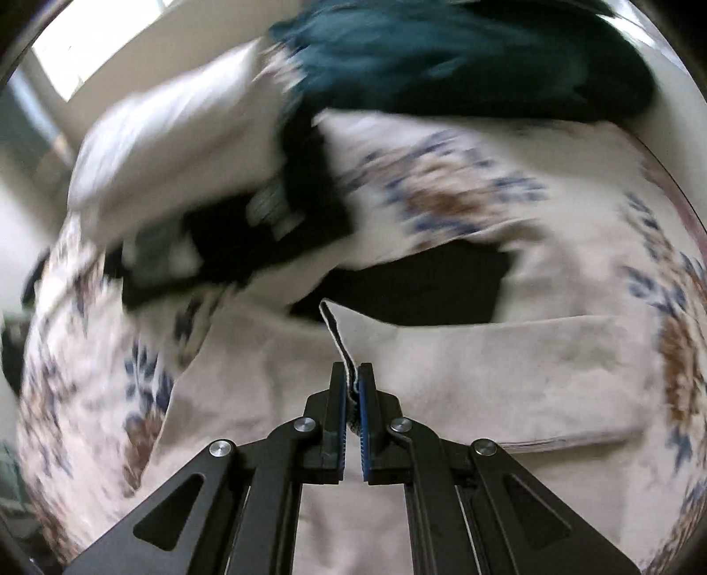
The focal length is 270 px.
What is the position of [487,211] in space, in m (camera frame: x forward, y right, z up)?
(0.228, 0.128, 0.082)

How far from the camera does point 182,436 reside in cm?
16.6

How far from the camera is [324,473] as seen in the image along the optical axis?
6.5cm

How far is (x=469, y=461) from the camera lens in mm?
64

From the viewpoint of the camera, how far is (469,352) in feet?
0.52

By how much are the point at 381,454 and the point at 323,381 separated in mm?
106

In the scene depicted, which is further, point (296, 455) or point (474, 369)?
point (474, 369)

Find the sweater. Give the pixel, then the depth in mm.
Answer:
(508, 376), 144 mm

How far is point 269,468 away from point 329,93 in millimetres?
532

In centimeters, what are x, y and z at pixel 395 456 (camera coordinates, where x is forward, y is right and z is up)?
(6.9, 1.2, -4.7)

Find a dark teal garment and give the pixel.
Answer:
(464,58)

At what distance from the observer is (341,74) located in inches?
14.57

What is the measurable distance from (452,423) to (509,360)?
0.177 feet

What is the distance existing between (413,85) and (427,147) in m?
0.14

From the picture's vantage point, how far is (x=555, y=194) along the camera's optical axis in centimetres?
22.7

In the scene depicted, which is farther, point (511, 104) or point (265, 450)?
point (511, 104)

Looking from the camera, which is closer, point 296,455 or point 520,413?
point 296,455

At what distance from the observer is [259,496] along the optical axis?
0.05 m

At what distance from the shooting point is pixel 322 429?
8.0cm
